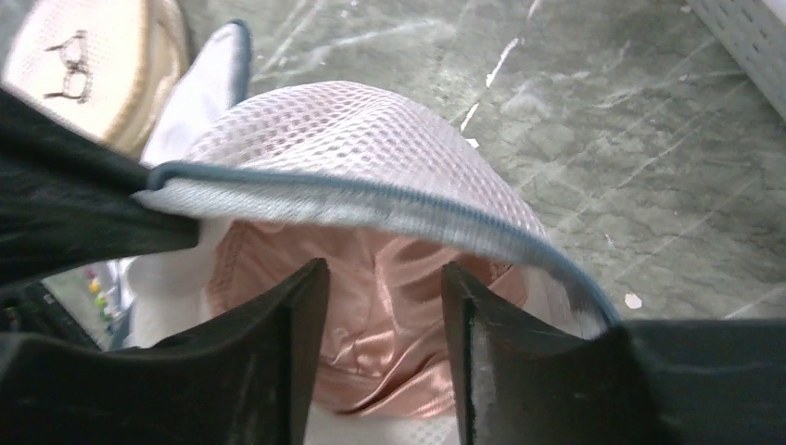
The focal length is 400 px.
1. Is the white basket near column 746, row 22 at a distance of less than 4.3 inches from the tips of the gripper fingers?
no
